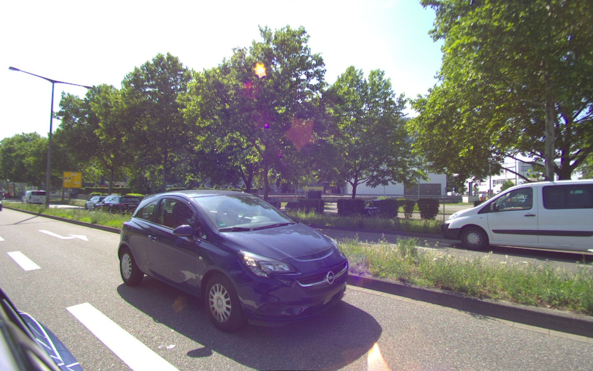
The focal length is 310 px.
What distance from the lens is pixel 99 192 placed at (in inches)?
3059

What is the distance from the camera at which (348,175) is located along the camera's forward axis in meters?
24.6

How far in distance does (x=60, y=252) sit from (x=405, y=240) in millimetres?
10189

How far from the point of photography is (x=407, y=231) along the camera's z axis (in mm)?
12355

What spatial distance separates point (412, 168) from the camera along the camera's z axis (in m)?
27.1

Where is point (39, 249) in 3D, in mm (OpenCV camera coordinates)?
(-6857, 1710, 8372)

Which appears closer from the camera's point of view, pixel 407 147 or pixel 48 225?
pixel 48 225

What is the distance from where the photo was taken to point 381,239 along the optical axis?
1095 cm

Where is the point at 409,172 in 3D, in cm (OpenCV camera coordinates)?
(992, -94, 2602)

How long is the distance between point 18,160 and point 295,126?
237 ft

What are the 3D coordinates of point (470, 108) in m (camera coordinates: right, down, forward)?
(8.95, -3.70, 15.45)

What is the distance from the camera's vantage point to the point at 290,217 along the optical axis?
14.8ft

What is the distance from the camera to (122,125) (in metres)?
26.2

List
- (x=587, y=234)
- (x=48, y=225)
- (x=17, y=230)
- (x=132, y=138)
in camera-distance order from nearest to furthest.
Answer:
(x=587, y=234)
(x=17, y=230)
(x=48, y=225)
(x=132, y=138)

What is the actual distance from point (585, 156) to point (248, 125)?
22.7 m

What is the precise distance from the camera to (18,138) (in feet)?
245

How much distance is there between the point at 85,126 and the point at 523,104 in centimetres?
4231

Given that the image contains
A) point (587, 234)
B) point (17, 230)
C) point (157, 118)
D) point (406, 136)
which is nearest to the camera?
point (587, 234)

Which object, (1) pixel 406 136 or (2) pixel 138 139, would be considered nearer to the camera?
(1) pixel 406 136

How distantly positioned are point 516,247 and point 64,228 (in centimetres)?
1649

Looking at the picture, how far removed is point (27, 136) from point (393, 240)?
9644 cm

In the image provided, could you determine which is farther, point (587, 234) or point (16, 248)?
point (16, 248)

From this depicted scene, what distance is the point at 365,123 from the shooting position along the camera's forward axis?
27.6 metres
